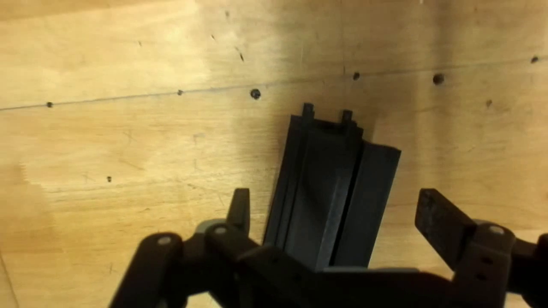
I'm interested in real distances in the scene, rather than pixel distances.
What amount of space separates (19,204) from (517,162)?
1.585 ft

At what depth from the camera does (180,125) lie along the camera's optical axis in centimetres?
29.4

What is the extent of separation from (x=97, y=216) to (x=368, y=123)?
11.11 inches

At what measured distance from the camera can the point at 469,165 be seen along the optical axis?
0.936 feet

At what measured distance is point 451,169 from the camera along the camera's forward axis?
28.7 cm

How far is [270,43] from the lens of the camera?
0.273 metres

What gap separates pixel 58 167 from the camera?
12.24 inches

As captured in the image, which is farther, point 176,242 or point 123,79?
point 123,79

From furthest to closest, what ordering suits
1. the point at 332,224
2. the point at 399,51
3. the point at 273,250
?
the point at 399,51
the point at 332,224
the point at 273,250

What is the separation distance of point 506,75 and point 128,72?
330mm

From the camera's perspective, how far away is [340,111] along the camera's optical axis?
0.282 metres

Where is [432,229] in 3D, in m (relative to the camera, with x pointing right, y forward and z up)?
(0.073, 0.145, -0.034)

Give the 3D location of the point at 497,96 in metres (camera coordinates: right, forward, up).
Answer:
(0.191, 0.270, 0.052)

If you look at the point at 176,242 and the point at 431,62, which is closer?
the point at 176,242

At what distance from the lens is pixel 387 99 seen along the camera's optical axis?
27.8 centimetres

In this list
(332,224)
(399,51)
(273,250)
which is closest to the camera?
(273,250)

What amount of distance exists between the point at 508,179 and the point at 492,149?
0.033 metres

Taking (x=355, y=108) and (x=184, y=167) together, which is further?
(x=184, y=167)

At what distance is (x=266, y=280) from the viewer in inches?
3.29

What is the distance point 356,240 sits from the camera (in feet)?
0.820

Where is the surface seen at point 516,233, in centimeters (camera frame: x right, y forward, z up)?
(22.6, 29.5, -7.3)

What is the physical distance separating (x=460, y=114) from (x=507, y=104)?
3.9cm

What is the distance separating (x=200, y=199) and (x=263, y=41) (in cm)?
16.0
